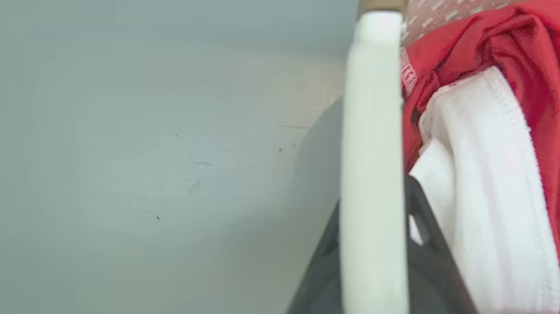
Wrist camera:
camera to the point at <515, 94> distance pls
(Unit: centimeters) 13.4 centimeters
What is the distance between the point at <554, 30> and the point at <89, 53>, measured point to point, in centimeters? 24.4 centimeters
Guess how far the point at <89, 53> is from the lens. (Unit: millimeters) 279 millimeters
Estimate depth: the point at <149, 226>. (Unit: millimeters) 253 millimeters
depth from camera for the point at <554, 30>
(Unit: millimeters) 135 millimeters
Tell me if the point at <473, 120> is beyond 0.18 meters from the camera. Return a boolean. false
